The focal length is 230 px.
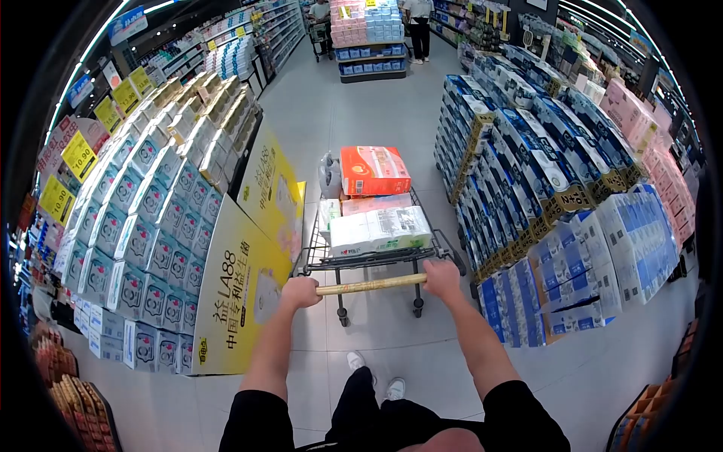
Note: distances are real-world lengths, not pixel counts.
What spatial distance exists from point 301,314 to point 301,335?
0.150 metres

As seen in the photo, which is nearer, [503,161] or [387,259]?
[387,259]

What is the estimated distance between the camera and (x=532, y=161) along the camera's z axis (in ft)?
2.252

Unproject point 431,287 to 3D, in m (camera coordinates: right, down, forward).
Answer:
(0.185, 0.159, 0.570)

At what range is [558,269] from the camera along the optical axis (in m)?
0.589

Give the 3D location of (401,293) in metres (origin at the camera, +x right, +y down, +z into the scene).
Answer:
(0.278, 0.458, 1.513)

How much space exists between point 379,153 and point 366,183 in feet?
0.737

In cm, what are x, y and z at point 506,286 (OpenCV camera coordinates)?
(71.3, 29.1, 94.0)

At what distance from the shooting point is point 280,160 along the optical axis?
170.2 cm

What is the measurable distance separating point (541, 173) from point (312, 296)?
889 millimetres

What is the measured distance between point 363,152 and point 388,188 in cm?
23.5

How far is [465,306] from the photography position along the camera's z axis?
433 mm

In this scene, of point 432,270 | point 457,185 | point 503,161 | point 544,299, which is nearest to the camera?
point 432,270

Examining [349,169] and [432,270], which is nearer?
[432,270]

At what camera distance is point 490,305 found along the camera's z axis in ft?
3.719

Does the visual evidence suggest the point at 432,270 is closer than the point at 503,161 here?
Yes

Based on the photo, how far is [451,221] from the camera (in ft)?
5.880

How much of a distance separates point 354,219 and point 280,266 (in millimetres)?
959

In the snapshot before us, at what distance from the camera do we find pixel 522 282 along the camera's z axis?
0.810 m

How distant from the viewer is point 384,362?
134.4 cm

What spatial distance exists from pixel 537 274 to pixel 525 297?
11.5cm

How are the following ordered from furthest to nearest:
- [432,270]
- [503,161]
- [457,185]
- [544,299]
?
1. [457,185]
2. [503,161]
3. [544,299]
4. [432,270]

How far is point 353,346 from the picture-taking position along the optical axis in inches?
55.36
